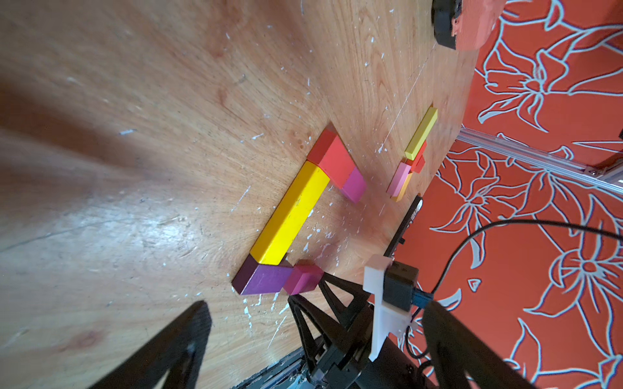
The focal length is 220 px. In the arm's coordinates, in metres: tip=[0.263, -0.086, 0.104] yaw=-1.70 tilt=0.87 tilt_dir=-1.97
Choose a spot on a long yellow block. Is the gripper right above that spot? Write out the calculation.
Long yellow block: at (288, 218)
Spot straight below the gripper: (212, 212)
Offset right in the image ≈ 0.050 m
Offset up in the image ≈ -0.033 m
Image right, in the arm's axes = (cos(yaw), sin(yaw)) = (cos(-1.70), sin(-1.70)) = (-0.129, -0.992)
Image up, in the arm's axes = (-sin(yaw), cos(yaw)) = (0.992, -0.129)
Move = offset right * image right + offset up * image up = 0.050 * (-0.129, -0.992) + (-0.033) * (0.992, -0.129) = (-0.039, -0.045) m
New position = tip + move = (0.263, -0.086) + (-0.039, -0.045) = (0.224, -0.131) m
Length of the move = sqrt((-0.039)^2 + (-0.045)^2) = 0.060 m
Lined up (within 0.02 m)? 0.060 >= 0.02, so no
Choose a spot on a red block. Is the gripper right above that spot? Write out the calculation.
Red block: at (329, 156)
Spot straight below the gripper: (212, 212)
Offset right in the image ≈ 0.100 m
Offset up in the image ≈ 0.001 m
Image right, in the arm's axes = (cos(yaw), sin(yaw)) = (cos(-1.70), sin(-1.70)) = (-0.129, -0.992)
Image up, in the arm's axes = (-sin(yaw), cos(yaw)) = (0.992, -0.129)
Move = offset right * image right + offset up * image up = 0.100 * (-0.129, -0.992) + 0.001 * (0.992, -0.129) = (-0.012, -0.099) m
New position = tip + move = (0.263, -0.086) + (-0.012, -0.099) = (0.251, -0.185) m
Length of the move = sqrt((-0.012)^2 + (-0.099)^2) = 0.100 m
Lined up (within 0.02 m)? 0.100 >= 0.02, so no
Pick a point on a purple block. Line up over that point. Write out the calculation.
Purple block: at (258, 278)
Spot straight below the gripper: (212, 212)
Offset right in the image ≈ 0.012 m
Offset up in the image ≈ -0.073 m
Image right, in the arm's axes = (cos(yaw), sin(yaw)) = (cos(-1.70), sin(-1.70)) = (-0.129, -0.992)
Image up, in the arm's axes = (-sin(yaw), cos(yaw)) = (0.992, -0.129)
Move = offset right * image right + offset up * image up = 0.012 * (-0.129, -0.992) + (-0.073) * (0.992, -0.129) = (-0.074, -0.002) m
New position = tip + move = (0.263, -0.086) + (-0.074, -0.002) = (0.189, -0.088) m
Length of the move = sqrt((-0.074)^2 + (-0.002)^2) = 0.074 m
Lined up to begin with (within 0.02 m)? 0.074 >= 0.02, so no
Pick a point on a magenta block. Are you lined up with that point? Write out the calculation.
Magenta block: at (306, 276)
Spot straight below the gripper: (212, 212)
Offset right in the image ≈ 0.069 m
Offset up in the image ≈ -0.144 m
Image right, in the arm's axes = (cos(yaw), sin(yaw)) = (cos(-1.70), sin(-1.70)) = (-0.129, -0.992)
Image up, in the arm's axes = (-sin(yaw), cos(yaw)) = (0.992, -0.129)
Move = offset right * image right + offset up * image up = 0.069 * (-0.129, -0.992) + (-0.144) * (0.992, -0.129) = (-0.152, -0.050) m
New position = tip + move = (0.263, -0.086) + (-0.152, -0.050) = (0.111, -0.136) m
Length of the move = sqrt((-0.152)^2 + (-0.050)^2) = 0.160 m
Lined up (within 0.02 m)? 0.160 >= 0.02, so no
